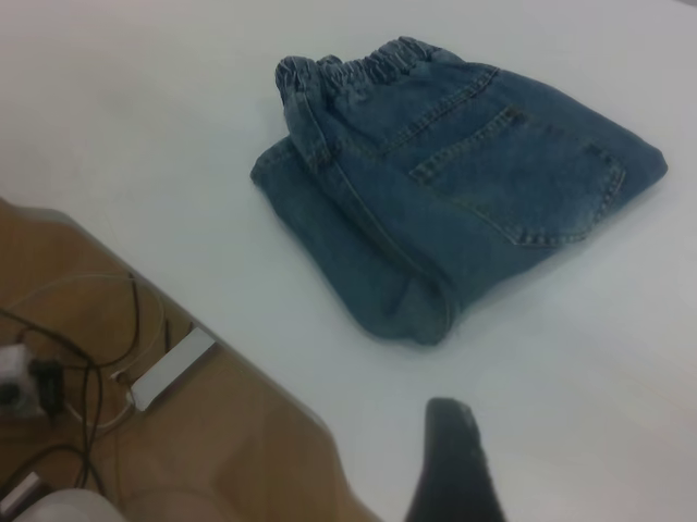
what's the real distance the pants near column 459, row 175 to pixel column 331, row 195
1. 0.100 m
2. 0.055 m
Answer:
1
quick check: pixel column 688, row 89 or pixel column 498, row 454 closer to cam?
1. pixel column 498, row 454
2. pixel column 688, row 89
Answer:
1
For the log: distance between pixel column 498, row 454 and pixel column 636, row 26?
1. 0.625 m
2. 0.428 m
Answer:
2
